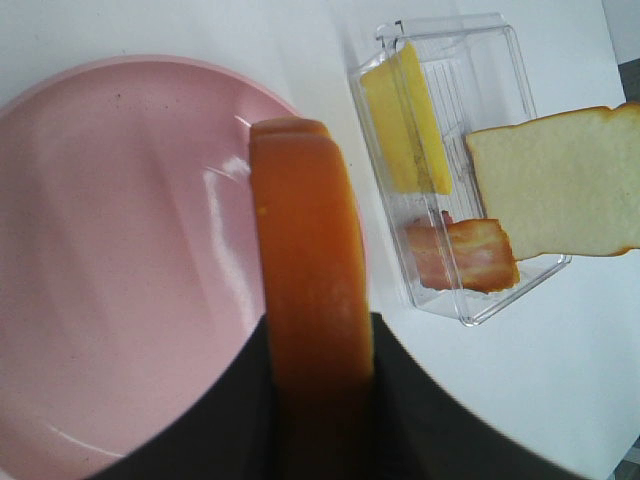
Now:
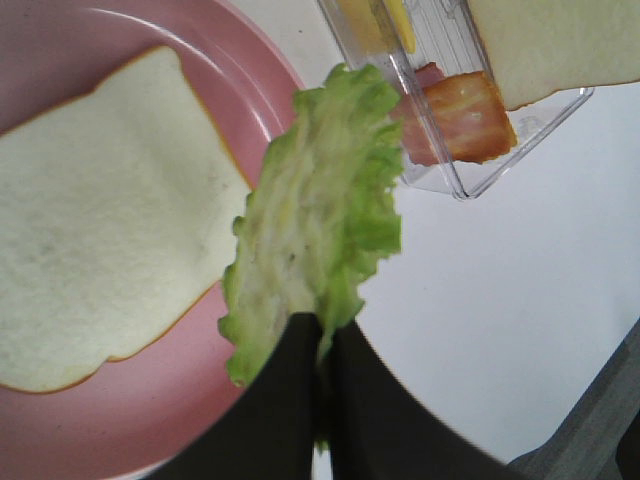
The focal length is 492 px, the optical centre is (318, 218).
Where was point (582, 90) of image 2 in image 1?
[562, 257]
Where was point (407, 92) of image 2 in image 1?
[433, 225]
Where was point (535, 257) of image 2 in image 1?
[513, 403]
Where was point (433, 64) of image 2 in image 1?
[446, 212]
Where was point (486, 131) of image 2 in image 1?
[494, 267]
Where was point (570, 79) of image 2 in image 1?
[554, 245]
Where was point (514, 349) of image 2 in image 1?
out of view
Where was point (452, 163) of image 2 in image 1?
[462, 290]
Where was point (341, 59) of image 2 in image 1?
[378, 192]
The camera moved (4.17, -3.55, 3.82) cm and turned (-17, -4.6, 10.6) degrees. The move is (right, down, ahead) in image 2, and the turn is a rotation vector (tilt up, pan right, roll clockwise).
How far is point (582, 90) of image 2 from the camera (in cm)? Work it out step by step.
In image 1: (562, 257)
Lens distortion: small
Without the rotation = (562, 257) rotated by (17, 4.6, -10.6) degrees = (613, 54)
Shift in y = 54 - 90 = -36 px
Pixels from centre = 54 - 218 = -164 px
Depth = (focal length × move down - pixels from centre × move ahead) / shift = (492 × (-3.55) - (-164) × 3.82) / (-36) = (-1746.6 - (-626.48)) / (-36) = -1120.12 / (-36) = 31.1 cm
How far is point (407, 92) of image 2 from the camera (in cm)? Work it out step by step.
In image 1: (433, 225)
Lens distortion: small
Without the rotation = (433, 225) rotated by (17, 4.6, -10.6) degrees = (467, 47)
Shift in x = 467 - 407 = 60 px
Pixels from centre = 467 - 318 = 149 px
Depth = (focal length × move right - pixels from centre × move ahead) / shift = (492 × 4.17 - 149 × 3.82) / 60 = (2051.64 - 569.18) / 60 = 1482.46 / 60 = 24.7 cm
